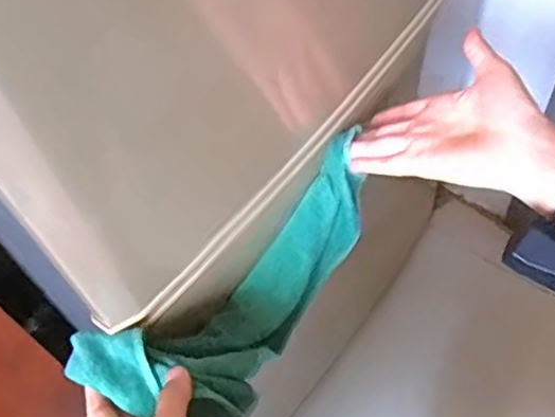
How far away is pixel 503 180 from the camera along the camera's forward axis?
0.455m

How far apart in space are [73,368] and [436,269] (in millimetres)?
737

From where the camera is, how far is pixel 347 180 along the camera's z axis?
1.834 feet

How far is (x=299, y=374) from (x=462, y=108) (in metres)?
0.627

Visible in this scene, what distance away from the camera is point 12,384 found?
26.98 inches

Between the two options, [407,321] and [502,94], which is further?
[407,321]

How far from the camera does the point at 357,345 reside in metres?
1.043

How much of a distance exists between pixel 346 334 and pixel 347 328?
10 millimetres

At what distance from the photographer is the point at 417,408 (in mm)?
1021

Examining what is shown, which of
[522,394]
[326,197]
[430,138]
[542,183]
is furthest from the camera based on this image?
[522,394]

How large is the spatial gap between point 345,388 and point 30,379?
495 mm

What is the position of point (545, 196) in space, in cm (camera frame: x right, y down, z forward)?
(17.6, -0.8, 43.9)

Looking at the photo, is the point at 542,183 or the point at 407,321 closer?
the point at 542,183

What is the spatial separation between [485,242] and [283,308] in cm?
60.8

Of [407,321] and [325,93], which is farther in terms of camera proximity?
[407,321]

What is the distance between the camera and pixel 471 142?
46.8cm

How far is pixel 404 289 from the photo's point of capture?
1069 millimetres

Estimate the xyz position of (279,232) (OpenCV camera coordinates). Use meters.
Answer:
(0.001, 0.019, 0.546)

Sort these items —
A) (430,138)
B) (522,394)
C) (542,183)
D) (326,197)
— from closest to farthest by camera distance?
(542,183), (430,138), (326,197), (522,394)

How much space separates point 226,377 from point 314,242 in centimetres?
14.5

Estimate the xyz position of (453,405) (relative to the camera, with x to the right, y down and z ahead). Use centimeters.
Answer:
(27.2, 30.4, 102.3)

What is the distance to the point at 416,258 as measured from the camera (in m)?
1.072

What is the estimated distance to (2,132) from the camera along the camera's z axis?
0.936 feet
